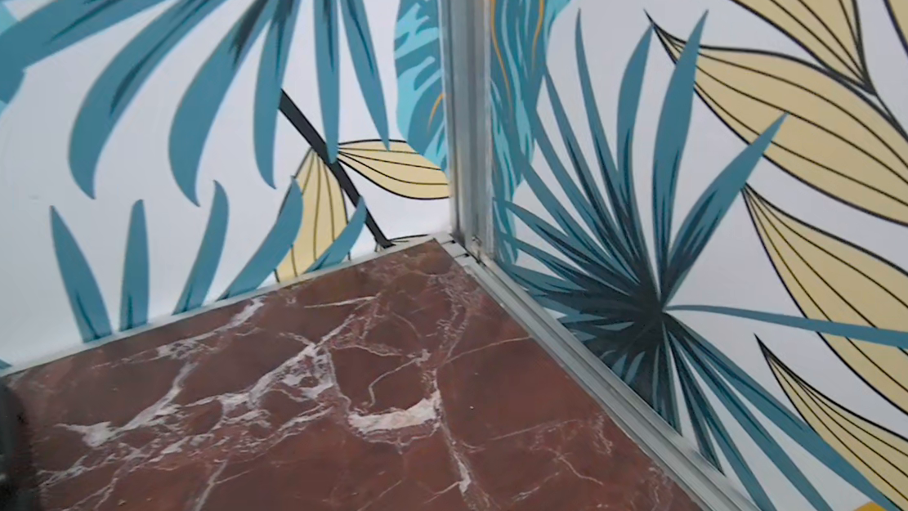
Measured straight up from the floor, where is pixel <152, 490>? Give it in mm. Relative to the floor, the height of pixel <152, 490> is 0 mm.
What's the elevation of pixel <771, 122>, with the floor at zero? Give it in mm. Relative to the floor, the height of pixel <771, 122> is 198 mm.
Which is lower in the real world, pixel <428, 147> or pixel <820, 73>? The one that's lower is pixel <428, 147>.
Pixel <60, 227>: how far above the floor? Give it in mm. Relative to the floor, the height of pixel <60, 227> is 77 mm.
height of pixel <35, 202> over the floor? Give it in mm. Relative to the floor, the height of pixel <35, 202> is 99 mm.
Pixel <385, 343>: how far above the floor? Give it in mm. Pixel <385, 343> is 0 mm above the floor.
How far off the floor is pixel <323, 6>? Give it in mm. Relative to the floor, the height of pixel <323, 6> is 205 mm.
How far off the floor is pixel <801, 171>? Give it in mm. Relative to the floor, the height of pixel <801, 171> is 180 mm.
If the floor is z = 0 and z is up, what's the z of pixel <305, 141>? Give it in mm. Measured up from the floor, pixel <305, 141> is at 105 mm.
